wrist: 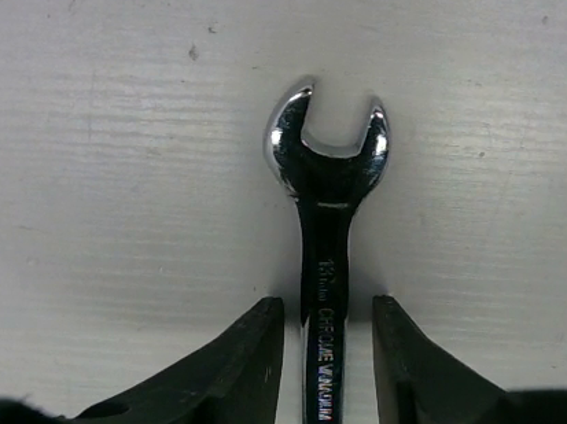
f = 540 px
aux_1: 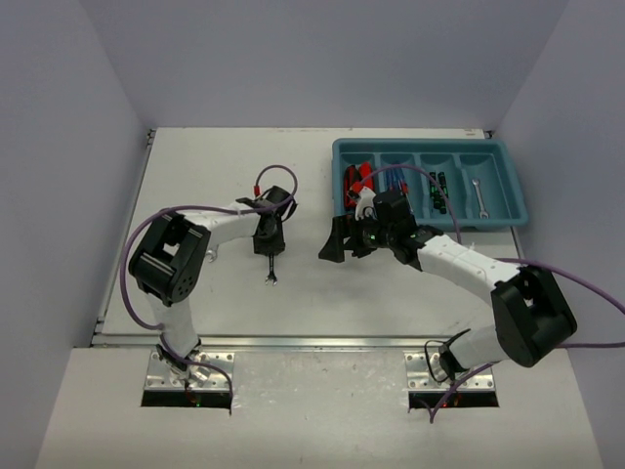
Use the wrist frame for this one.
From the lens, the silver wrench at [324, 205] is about 12.9 centimetres away.
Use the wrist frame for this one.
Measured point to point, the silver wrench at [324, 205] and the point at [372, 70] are 3.3 centimetres apart.
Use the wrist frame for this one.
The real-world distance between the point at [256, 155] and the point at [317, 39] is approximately 3.0 centimetres.
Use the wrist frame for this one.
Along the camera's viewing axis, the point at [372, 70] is 11.6 centimetres out.
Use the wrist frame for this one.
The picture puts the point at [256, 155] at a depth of 12.8 centimetres.
